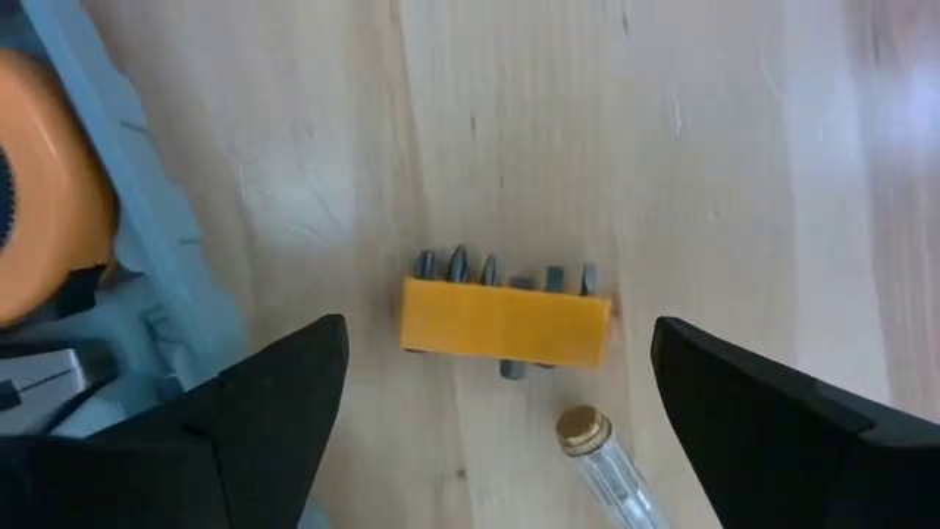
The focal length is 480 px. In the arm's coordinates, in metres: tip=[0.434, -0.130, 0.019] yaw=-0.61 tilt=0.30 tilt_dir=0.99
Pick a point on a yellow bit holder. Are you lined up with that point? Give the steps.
Yellow bit holder: pixel (504, 319)
Spot straight below the gripper: (512, 338)
Offset right in the picture ≈ -0.002 m
Offset up in the picture ≈ 0.005 m
Picture right, in the arm's axes = (cos(yaw), sin(yaw)) = (cos(-0.61), sin(-0.61)) = (0.820, -0.573)
Picture up, in the arm's axes = (-sin(yaw), cos(yaw)) = (0.573, 0.820)
Move = offset right × picture right + offset up × picture up = -0.002 × (0.820, -0.573) + 0.005 × (0.573, 0.820) = (0.001, 0.005) m
Goal = tip + move = (0.434, -0.130) + (0.001, 0.005) = (0.435, -0.125) m
Length of the move = √(0.001² + 0.005²) = 0.005 m
Lined up (within 0.02 m)? 0.005 < 0.02, so yes
